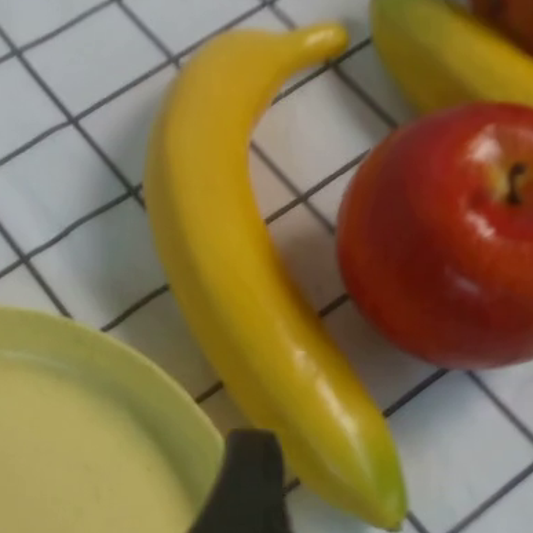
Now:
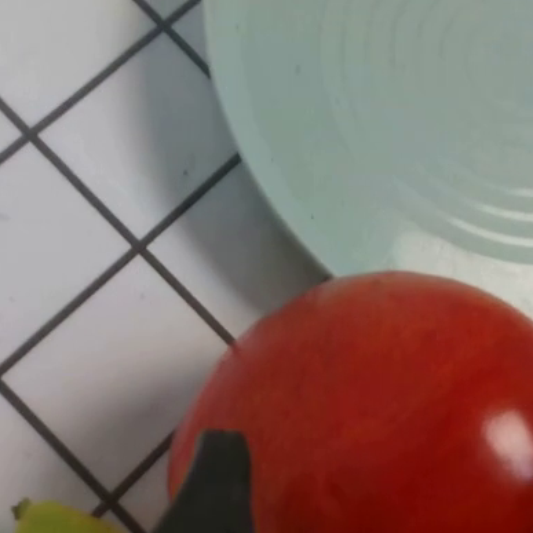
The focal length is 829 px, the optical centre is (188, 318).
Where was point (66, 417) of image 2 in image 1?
out of view
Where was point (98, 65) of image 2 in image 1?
out of view
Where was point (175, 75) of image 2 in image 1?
out of view
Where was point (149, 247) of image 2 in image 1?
out of view
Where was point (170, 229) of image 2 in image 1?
out of view
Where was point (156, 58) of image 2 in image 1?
out of view
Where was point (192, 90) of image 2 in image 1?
out of view
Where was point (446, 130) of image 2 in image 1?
out of view
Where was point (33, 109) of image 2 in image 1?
out of view
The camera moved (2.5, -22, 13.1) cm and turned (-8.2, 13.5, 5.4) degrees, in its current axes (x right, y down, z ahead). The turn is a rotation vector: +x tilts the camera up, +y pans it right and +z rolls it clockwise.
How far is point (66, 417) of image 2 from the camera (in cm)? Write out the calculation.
In image 1: out of view, so can't triangulate
Estimated depth ~ 19.5 cm
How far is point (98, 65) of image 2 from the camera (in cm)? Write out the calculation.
In image 1: out of view, so can't triangulate
Estimated depth ~ 21.7 cm
